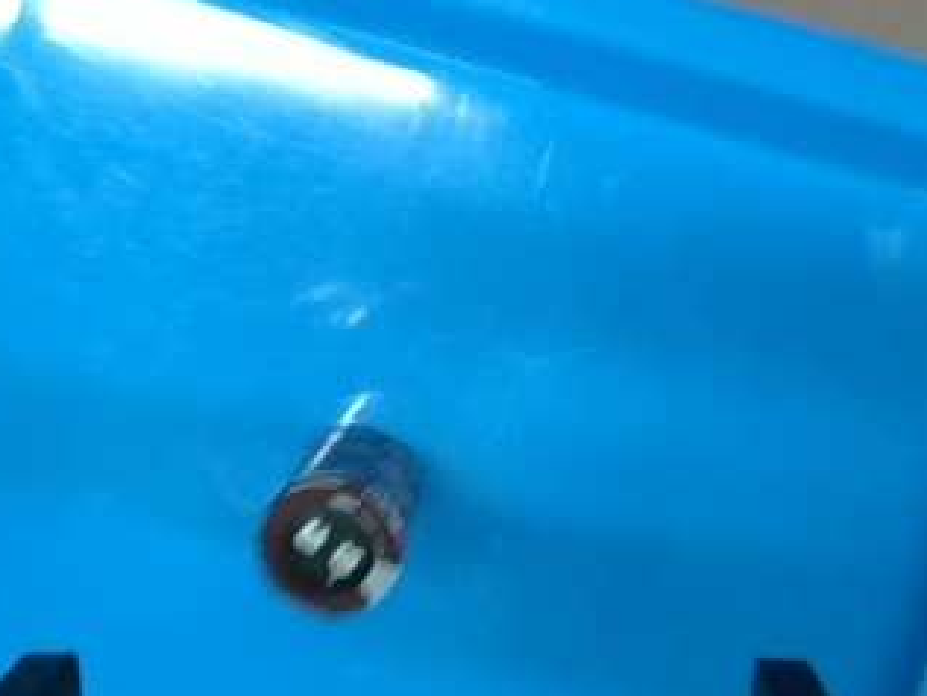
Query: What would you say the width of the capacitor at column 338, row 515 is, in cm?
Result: 3
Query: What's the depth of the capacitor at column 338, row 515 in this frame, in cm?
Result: 23
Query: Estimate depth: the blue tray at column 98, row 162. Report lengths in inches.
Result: 10
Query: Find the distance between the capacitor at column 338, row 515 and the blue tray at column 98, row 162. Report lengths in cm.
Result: 10
